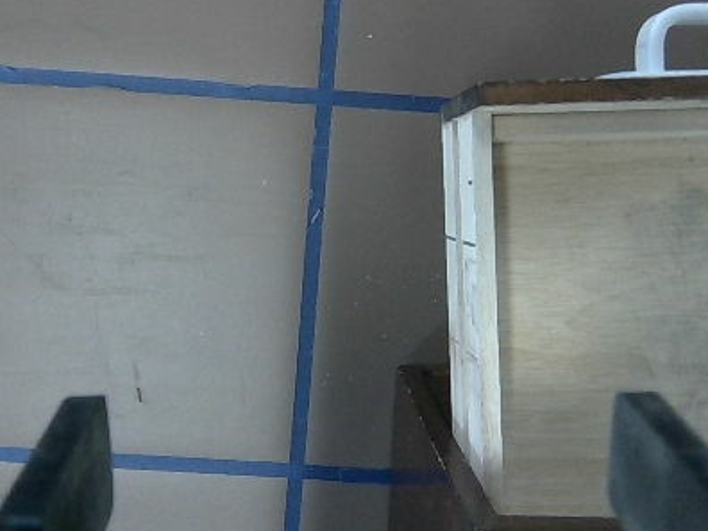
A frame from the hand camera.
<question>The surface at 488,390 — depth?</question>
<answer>about 0.371 meters</answer>
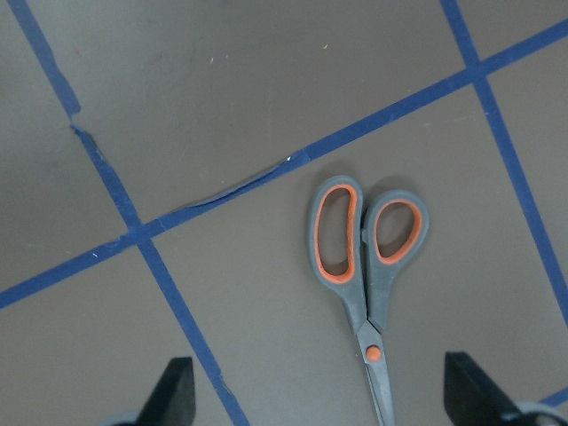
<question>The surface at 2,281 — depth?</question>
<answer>about 0.260 meters</answer>
